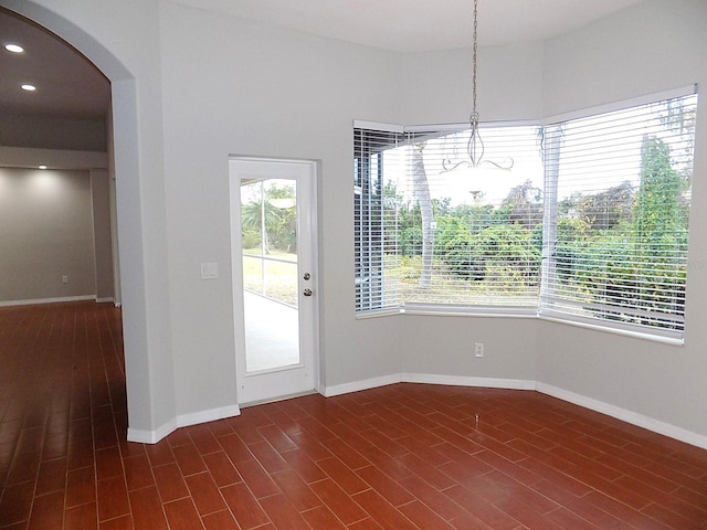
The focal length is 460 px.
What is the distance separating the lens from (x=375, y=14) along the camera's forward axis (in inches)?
138

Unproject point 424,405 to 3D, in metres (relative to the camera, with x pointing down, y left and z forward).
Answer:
(1.19, -0.60, 3.88)

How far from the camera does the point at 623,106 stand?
11.6 feet

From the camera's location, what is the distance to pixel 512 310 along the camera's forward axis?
4.29 metres

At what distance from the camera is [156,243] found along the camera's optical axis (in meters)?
3.26

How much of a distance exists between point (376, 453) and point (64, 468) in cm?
199

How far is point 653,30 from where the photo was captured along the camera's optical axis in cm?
328

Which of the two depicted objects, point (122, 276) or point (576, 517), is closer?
point (576, 517)

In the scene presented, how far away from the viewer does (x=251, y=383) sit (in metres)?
3.92

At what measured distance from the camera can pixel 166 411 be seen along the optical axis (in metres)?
3.38

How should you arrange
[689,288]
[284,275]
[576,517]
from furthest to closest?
[284,275] → [689,288] → [576,517]

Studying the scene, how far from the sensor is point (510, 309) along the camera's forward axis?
430 centimetres

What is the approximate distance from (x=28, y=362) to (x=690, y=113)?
6628mm

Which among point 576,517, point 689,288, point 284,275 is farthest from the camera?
point 284,275

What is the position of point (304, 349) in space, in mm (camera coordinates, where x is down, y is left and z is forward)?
(768, 447, 4176)

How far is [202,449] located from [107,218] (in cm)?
706

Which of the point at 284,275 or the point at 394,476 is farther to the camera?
the point at 284,275

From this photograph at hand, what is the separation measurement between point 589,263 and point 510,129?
4.53 ft

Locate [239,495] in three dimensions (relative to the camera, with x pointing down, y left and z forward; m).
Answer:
(1.31, 0.65, 2.61)

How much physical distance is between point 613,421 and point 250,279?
10.2 feet

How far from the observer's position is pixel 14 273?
27.7 ft

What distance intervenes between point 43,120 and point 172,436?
721 cm
